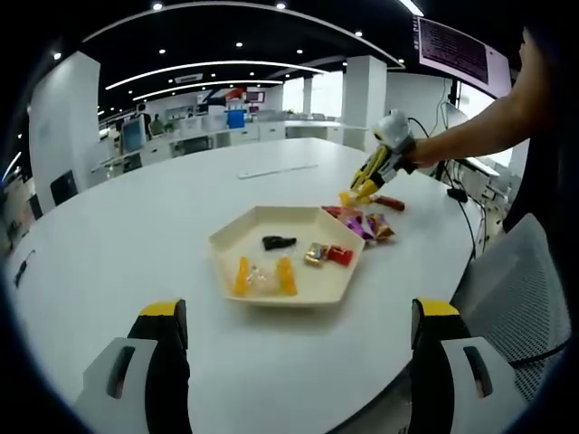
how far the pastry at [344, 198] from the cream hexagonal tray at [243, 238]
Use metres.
0.239 metres.
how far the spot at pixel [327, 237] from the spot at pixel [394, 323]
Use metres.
0.174 metres.
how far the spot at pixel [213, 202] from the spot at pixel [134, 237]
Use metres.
0.207 metres.
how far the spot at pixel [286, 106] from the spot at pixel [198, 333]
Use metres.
7.295 metres.
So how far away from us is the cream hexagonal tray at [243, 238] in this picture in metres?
0.306 metres.
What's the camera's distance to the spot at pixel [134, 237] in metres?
0.291 metres.
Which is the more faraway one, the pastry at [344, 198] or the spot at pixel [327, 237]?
The pastry at [344, 198].
